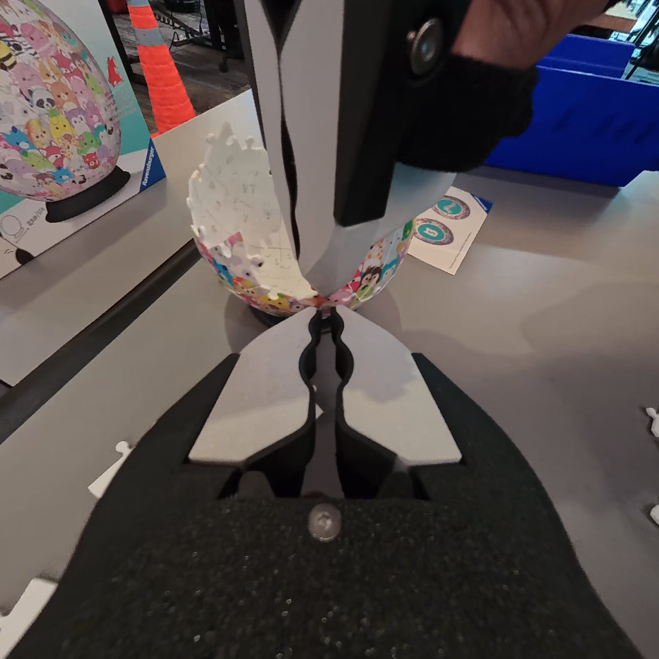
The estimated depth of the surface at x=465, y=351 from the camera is 20.8 cm.
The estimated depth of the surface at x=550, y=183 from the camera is 36.2 cm.
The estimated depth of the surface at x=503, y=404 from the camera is 18.7 cm.
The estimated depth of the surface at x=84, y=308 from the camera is 20.0 cm.
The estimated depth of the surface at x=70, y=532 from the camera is 13.2 cm.
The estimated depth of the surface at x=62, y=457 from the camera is 14.9 cm.
